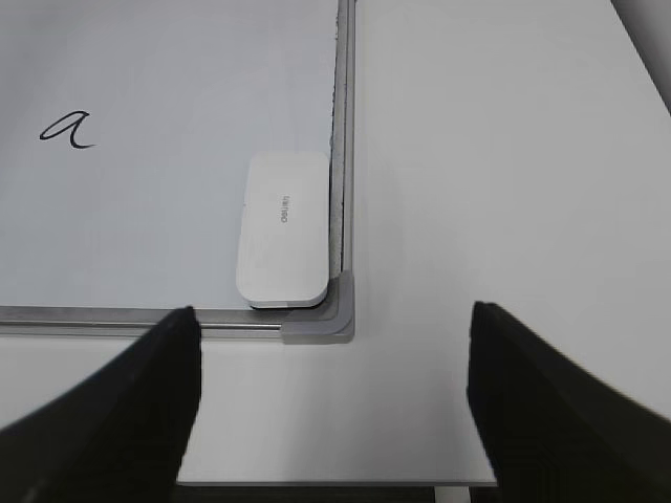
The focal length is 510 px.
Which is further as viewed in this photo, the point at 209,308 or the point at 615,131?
the point at 615,131

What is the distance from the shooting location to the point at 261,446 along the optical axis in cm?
29.2

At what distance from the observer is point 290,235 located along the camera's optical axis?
33.9 centimetres

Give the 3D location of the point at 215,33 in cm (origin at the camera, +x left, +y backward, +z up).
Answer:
(12.4, -52.5, 20.2)

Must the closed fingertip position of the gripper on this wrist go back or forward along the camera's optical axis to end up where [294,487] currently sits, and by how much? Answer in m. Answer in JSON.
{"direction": "forward", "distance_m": 0.159}

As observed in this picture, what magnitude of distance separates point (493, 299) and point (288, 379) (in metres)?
0.143

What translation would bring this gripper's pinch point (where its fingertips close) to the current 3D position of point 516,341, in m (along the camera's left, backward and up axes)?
(-0.035, 0.023, 0.005)

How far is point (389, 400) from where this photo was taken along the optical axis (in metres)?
0.304

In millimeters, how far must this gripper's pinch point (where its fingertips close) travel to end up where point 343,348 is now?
209

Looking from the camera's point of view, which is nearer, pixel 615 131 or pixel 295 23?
pixel 615 131

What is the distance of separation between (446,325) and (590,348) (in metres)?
0.087

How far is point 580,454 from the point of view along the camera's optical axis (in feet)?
0.231

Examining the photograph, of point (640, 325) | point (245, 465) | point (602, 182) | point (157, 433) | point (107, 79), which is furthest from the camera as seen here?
point (107, 79)

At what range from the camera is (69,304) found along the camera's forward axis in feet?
1.132

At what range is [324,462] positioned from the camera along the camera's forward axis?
0.286m

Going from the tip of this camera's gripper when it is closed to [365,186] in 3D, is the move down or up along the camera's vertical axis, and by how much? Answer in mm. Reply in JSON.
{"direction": "up", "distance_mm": 62}

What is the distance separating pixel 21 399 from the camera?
31.2 cm

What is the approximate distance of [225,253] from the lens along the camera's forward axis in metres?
0.364

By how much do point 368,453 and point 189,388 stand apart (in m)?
0.205

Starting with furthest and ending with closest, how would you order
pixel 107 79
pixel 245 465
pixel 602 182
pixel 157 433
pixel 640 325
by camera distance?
pixel 107 79 > pixel 602 182 > pixel 640 325 > pixel 245 465 > pixel 157 433

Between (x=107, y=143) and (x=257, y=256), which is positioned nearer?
(x=257, y=256)

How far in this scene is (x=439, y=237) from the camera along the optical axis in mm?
371

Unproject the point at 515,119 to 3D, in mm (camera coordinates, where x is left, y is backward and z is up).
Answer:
(-151, -439, 96)

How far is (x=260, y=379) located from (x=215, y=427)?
0.036 metres

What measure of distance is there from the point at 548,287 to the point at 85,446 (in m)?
0.325

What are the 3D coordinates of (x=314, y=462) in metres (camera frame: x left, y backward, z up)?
(0.013, -0.286, -0.127)

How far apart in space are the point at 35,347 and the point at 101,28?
0.353 m
